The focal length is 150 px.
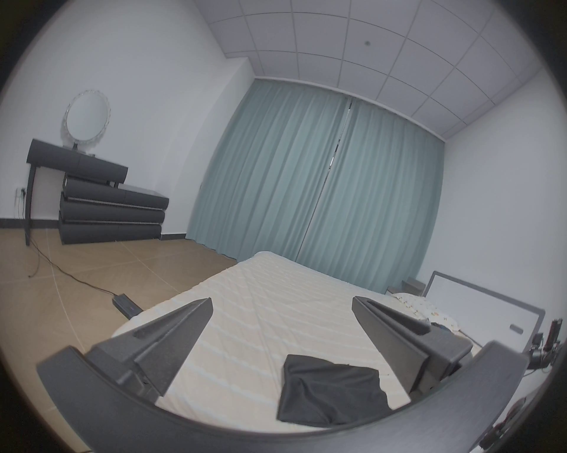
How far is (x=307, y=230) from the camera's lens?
180.6 centimetres

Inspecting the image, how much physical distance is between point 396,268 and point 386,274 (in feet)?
0.577

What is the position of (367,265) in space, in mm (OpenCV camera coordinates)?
(1042, 478, 1702)

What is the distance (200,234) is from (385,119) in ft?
10.481

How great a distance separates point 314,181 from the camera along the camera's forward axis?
1.800 m

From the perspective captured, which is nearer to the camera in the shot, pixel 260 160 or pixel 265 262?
pixel 265 262

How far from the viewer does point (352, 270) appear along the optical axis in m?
1.726

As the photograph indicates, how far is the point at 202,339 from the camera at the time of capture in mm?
318

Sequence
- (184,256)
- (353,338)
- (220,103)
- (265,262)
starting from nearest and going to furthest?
(353,338) < (265,262) < (184,256) < (220,103)

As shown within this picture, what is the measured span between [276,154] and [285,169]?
24.7 cm

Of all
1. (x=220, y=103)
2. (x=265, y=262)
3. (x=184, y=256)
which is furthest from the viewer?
(x=220, y=103)

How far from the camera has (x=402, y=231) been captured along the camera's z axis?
1.638 m

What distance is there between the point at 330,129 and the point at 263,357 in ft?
7.572

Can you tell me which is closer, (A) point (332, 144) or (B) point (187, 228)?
(A) point (332, 144)

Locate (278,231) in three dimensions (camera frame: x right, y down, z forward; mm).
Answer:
(-54, 55, 1846)

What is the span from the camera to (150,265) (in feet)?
3.288

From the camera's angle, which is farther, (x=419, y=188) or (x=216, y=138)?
(x=216, y=138)

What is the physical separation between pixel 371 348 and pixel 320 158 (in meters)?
1.905

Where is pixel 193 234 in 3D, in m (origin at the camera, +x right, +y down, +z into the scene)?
(-1.313, 0.105, 2.038)

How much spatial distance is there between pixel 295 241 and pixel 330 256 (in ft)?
1.510

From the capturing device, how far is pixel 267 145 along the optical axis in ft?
6.266

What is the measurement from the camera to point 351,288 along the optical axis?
4.285 ft

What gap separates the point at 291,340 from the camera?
17.47 inches
